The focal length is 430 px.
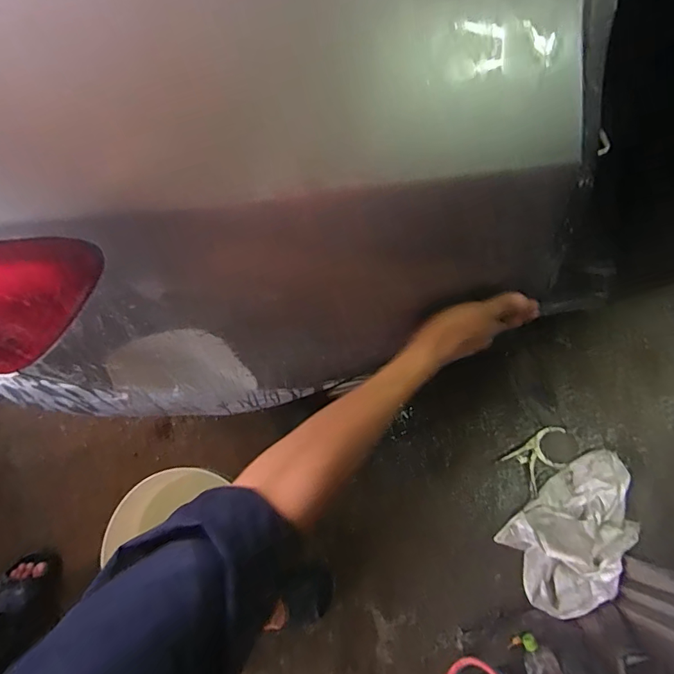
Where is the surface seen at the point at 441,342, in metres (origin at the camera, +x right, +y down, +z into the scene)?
(0.110, 0.006, 0.453)

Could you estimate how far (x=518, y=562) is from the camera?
3.741ft

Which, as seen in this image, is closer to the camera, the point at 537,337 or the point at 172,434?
the point at 172,434

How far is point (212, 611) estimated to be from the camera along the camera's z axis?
27.3 centimetres

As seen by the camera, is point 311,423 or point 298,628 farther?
point 298,628

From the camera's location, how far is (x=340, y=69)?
1.056ft

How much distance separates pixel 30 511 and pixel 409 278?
3.907 ft

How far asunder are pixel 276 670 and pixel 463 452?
0.729 meters

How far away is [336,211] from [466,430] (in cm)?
103.0

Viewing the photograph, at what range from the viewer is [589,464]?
1210 mm

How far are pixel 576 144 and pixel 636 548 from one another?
46.94 inches

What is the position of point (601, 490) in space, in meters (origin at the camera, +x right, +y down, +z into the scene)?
(0.715, 0.413, 1.163)

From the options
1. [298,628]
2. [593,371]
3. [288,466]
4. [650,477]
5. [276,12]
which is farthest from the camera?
[593,371]

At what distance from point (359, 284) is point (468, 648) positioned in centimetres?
106.7

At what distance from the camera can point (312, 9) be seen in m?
0.292

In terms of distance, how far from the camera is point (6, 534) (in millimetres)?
1082

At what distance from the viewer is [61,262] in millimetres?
304

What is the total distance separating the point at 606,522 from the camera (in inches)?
45.71

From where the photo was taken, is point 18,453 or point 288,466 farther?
point 18,453

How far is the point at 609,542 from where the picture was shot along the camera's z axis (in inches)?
44.61

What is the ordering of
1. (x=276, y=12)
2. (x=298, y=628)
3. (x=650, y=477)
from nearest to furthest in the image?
(x=276, y=12)
(x=298, y=628)
(x=650, y=477)

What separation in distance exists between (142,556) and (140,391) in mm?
271

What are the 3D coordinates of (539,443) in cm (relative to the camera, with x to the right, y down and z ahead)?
(58.8, 30.8, 125.0)
